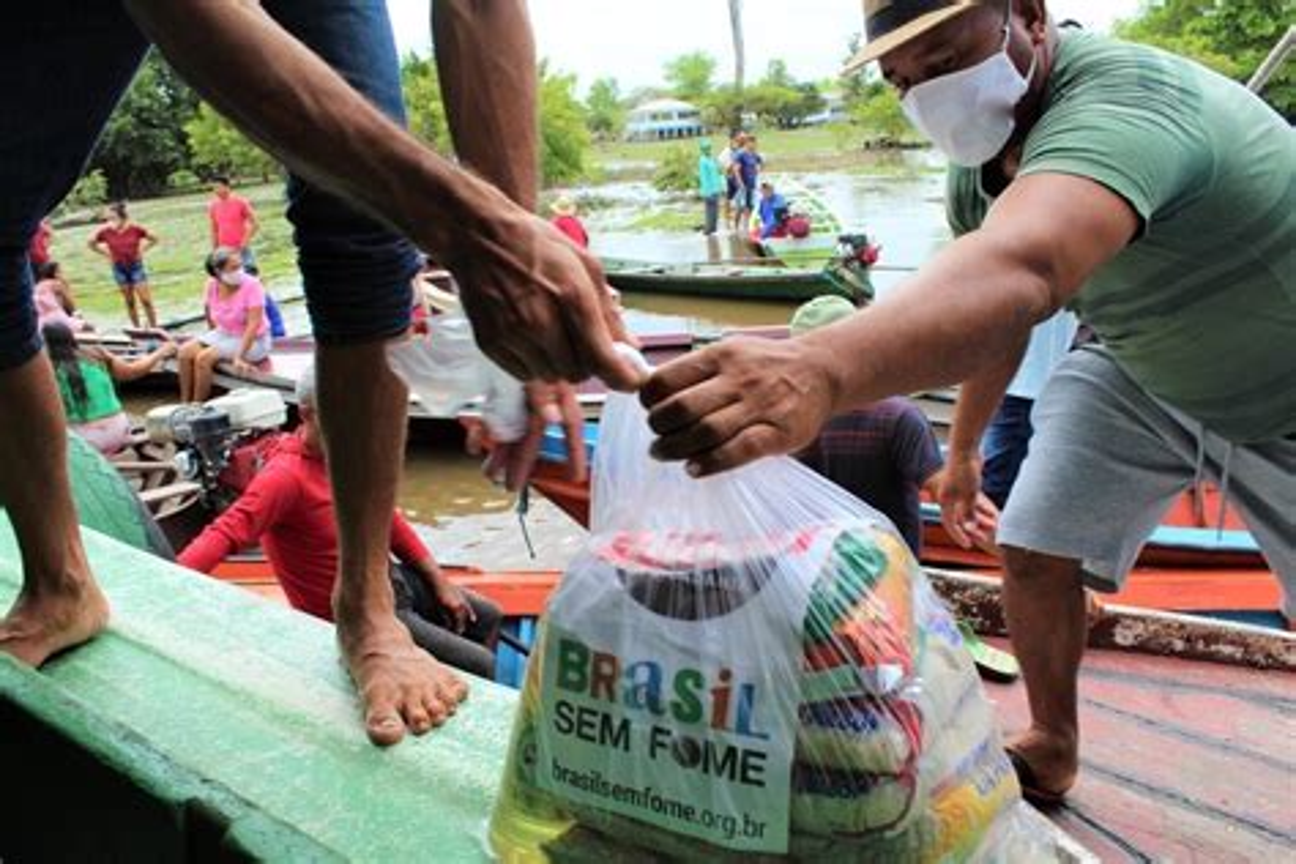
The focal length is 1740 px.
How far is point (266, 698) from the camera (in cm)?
312.1
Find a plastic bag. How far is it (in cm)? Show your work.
Pixel: (460, 375)
Edges: (403, 340), (526, 427)
Size in the image = sqrt((526 - 403)^2 + (427 - 340)^2) = 151 px
True size: about 24.3 cm
Depth = focal length * true size / size in the image = 1740 * 24.3 / 151 = 280.0 cm
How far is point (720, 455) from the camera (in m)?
2.631
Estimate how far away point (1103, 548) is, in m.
3.430
